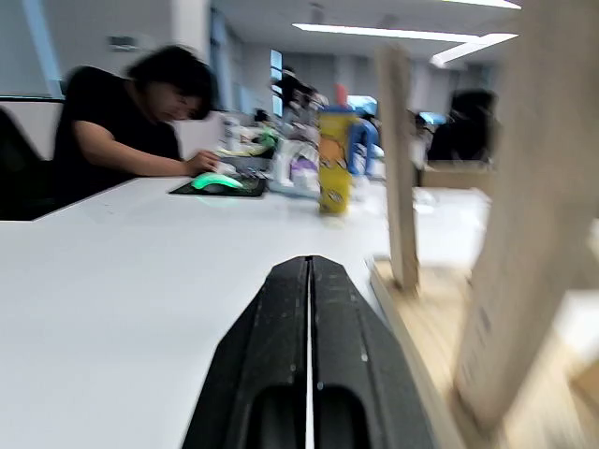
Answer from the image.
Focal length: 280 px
What's the range from the camera to the spot at (260,315)? Tell me briefly.
=> Approximately 6.6 centimetres.
What's the range from the camera to the spot at (183,107)? Tell me briefly.
=> Approximately 91.1 centimetres.
What's the range from the camera to the spot at (323,292)? Tell me briefly.
=> Approximately 7.2 centimetres.
What's the range from the camera to the spot at (458,352)? Tell me briefly.
=> Approximately 17.9 centimetres.
What's the range from the camera to the spot at (279,168)? Tell me briefly.
=> Approximately 76.4 centimetres.
